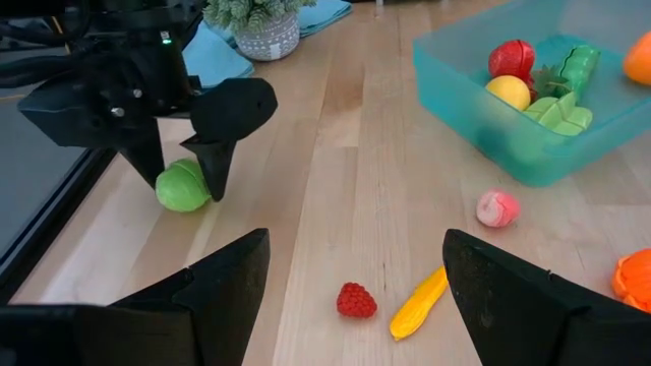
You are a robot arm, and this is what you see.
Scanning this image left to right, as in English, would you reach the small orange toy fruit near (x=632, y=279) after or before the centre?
after
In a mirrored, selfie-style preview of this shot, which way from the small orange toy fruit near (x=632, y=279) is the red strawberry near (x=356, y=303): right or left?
right
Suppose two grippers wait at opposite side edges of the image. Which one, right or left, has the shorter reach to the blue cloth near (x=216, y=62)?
left
